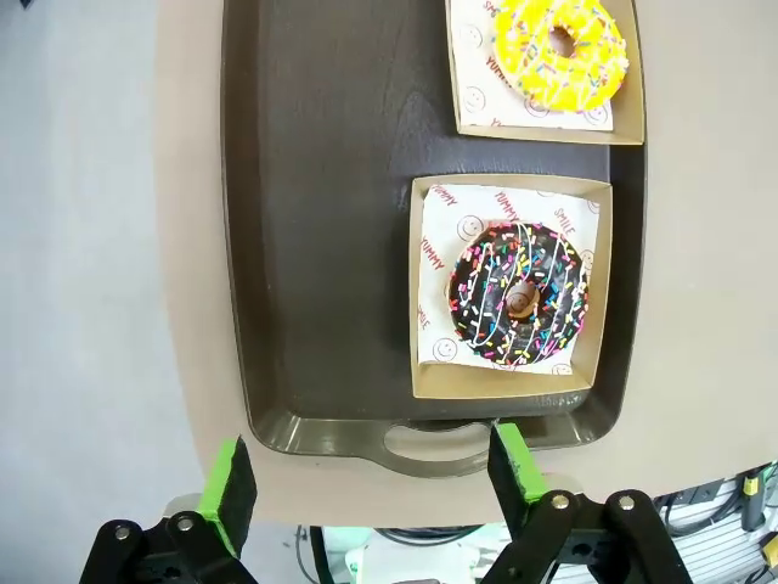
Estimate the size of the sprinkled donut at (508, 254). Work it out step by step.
Actual size: about 9.3 cm
Edge pixels: (518, 223), (518, 364)
Size in the image = 364 - 223 = 141 px
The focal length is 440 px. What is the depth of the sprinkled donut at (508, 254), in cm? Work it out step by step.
Distance from the camera = focal length * actual size / size in the image = 440 * 9.3 / 141 = 29.0 cm
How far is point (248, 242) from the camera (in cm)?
30.1
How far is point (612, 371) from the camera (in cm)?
31.0
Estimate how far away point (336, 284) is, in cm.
31.3
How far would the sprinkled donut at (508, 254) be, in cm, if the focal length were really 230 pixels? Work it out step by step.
Distance from the camera = focal length * actual size / size in the image = 230 * 9.3 / 141 = 15.2 cm
